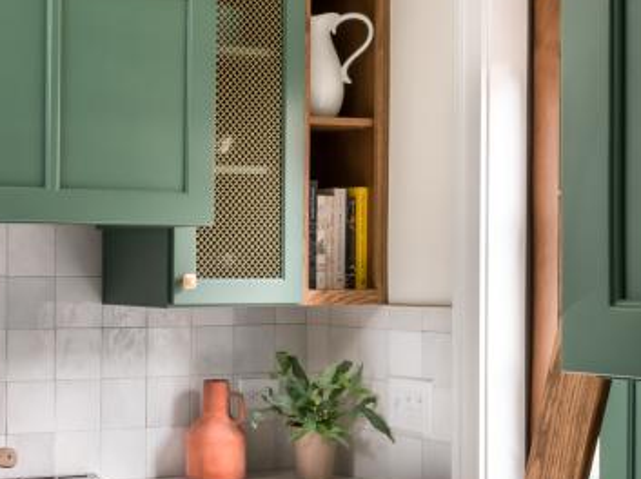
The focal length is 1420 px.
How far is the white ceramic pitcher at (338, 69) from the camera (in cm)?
352.7
